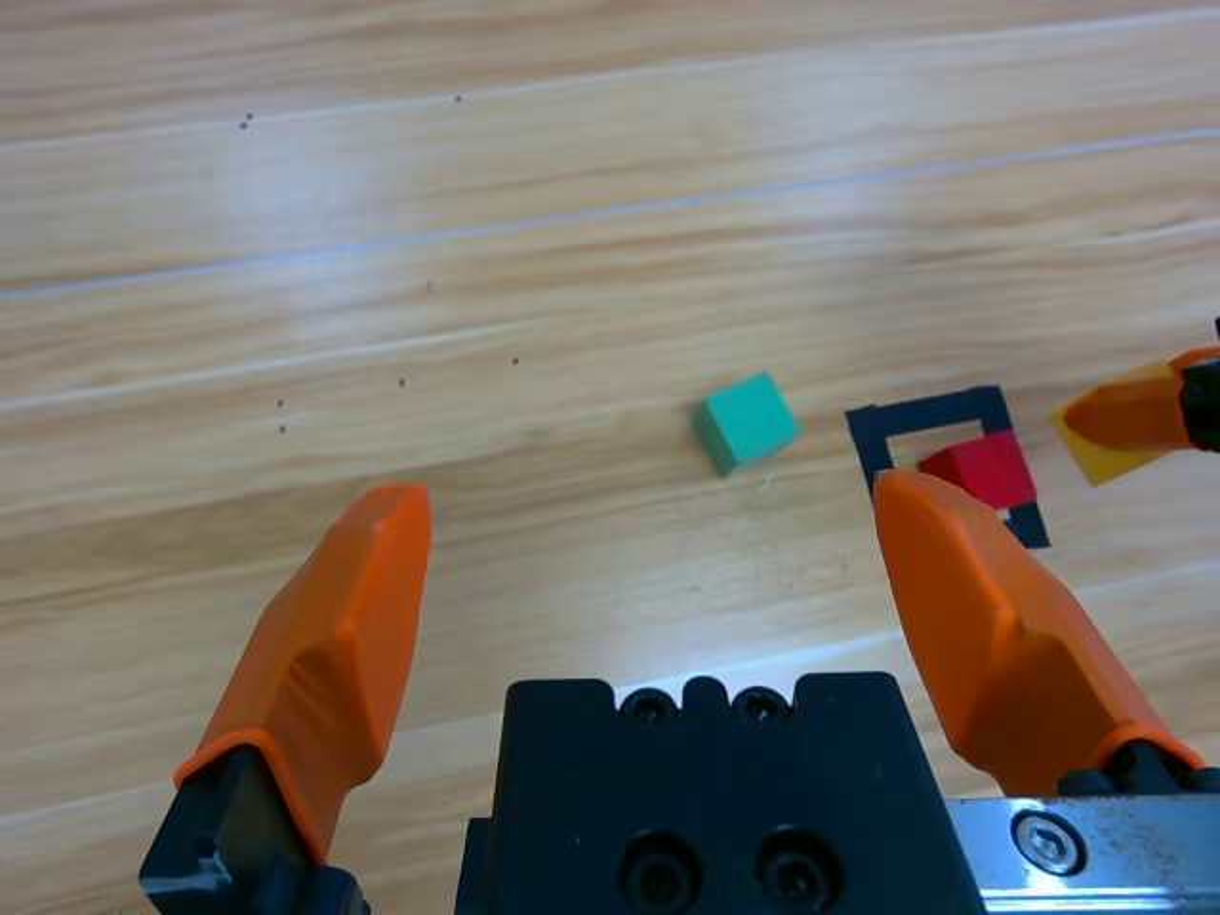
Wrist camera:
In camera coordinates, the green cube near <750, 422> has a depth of 404 mm.
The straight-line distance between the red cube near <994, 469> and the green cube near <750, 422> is 142 mm.
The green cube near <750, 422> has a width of 51 mm.
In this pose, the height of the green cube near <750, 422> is 40 mm.
